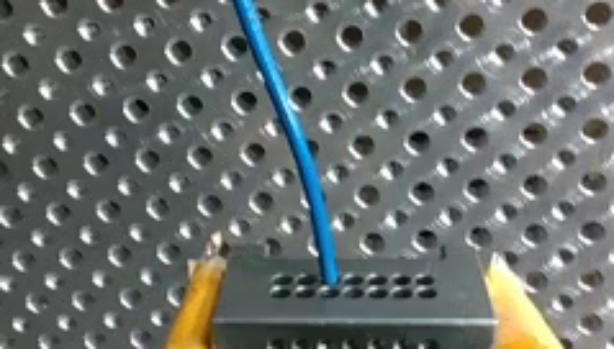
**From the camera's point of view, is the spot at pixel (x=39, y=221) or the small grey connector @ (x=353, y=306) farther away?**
the spot at pixel (x=39, y=221)

